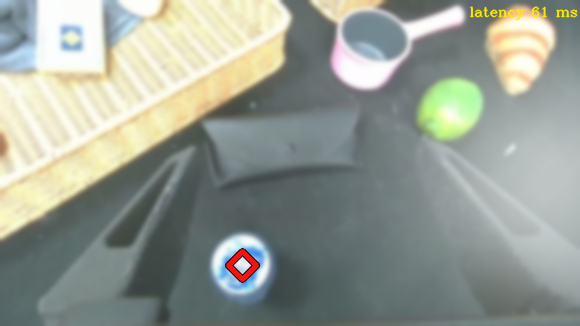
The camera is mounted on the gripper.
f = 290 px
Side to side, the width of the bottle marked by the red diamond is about 47 mm.
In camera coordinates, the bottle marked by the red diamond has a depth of 209 mm.
